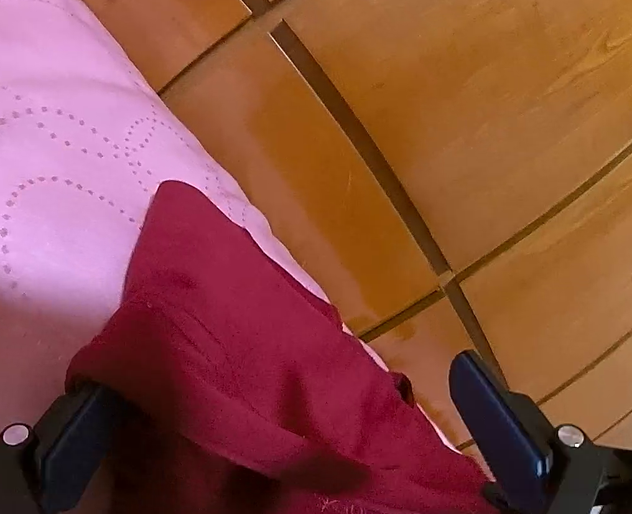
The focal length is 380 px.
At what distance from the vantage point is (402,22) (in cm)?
33.3

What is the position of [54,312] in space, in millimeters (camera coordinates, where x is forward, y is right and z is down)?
(111, -91, 21)

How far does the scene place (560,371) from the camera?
0.60 meters

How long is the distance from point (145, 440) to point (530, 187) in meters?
0.48

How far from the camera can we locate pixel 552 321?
0.54 m

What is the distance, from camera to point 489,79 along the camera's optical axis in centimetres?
36.0

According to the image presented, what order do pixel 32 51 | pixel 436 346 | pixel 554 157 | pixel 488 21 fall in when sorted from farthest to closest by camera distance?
pixel 436 346
pixel 554 157
pixel 488 21
pixel 32 51

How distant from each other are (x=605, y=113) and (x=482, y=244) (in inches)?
10.01

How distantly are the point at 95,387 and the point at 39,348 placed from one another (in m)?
0.03

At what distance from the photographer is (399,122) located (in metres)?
0.39

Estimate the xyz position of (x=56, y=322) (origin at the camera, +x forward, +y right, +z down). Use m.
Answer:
(0.110, -0.090, 0.024)

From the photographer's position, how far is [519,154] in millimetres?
403

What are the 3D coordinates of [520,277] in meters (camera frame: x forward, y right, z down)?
(0.492, 0.294, 0.031)

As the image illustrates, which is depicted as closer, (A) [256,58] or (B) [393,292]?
(A) [256,58]

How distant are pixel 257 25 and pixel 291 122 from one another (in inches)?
4.45

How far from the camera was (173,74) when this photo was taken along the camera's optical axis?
1.168ft

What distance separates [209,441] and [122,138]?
19.4 centimetres

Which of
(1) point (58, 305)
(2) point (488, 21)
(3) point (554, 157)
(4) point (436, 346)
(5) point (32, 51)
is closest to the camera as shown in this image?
(1) point (58, 305)

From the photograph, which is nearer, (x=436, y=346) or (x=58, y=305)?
(x=58, y=305)

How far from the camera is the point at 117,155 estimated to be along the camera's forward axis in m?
0.20

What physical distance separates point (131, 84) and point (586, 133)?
0.52 metres

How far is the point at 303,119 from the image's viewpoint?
390 millimetres

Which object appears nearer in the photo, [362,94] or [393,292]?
[362,94]
